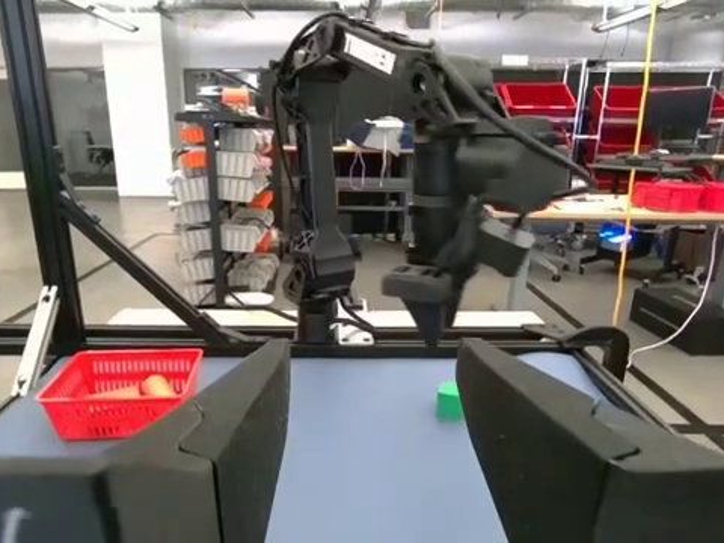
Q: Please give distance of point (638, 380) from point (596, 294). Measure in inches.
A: 41.4
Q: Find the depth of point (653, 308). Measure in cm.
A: 288.4
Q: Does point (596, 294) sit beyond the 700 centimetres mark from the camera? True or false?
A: false
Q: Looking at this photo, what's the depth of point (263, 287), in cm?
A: 298.1
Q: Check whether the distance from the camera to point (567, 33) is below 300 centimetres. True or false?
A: false
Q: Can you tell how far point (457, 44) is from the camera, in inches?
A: 183.6
